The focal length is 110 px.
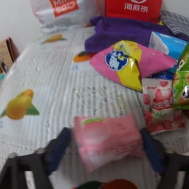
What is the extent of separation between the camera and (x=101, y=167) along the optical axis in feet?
0.308

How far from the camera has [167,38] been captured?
159 millimetres

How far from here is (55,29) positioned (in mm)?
346

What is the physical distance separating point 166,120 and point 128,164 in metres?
0.068

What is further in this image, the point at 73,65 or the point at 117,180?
the point at 73,65

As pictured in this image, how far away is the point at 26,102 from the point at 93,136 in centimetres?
12.8

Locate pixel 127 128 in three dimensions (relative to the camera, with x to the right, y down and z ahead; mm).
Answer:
(32, 34, 99)

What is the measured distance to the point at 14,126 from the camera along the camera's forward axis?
0.126m

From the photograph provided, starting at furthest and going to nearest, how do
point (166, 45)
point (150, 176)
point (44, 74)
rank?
point (44, 74), point (166, 45), point (150, 176)

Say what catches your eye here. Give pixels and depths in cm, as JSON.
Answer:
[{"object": "pink-and-yellow bag", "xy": [124, 64], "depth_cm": 13.7}, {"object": "pink snack packet", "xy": [108, 138], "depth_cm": 9.1}, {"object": "strawberry packet", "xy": [161, 101], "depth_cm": 11.6}]

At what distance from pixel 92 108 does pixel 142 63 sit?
8.8cm

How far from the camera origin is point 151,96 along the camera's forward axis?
12.2cm

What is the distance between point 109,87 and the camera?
0.160 m

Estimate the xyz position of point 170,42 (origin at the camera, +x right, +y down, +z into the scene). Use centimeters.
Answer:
(14.1, -10.3, 15.0)

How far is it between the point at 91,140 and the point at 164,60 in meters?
0.147

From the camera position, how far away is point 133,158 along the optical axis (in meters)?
0.096

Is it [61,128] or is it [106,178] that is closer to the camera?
[106,178]

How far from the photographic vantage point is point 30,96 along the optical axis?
159 millimetres
